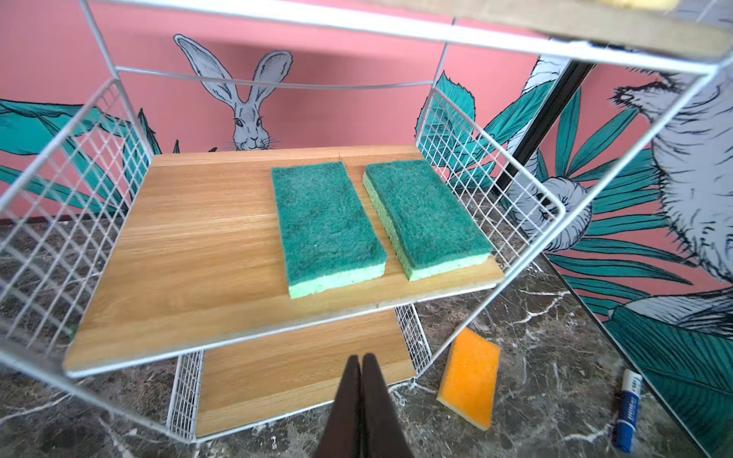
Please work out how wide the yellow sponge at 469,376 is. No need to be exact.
Approximately 8 cm.
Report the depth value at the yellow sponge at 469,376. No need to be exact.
Approximately 38 cm.
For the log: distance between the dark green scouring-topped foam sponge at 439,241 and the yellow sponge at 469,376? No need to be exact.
Approximately 29 cm.
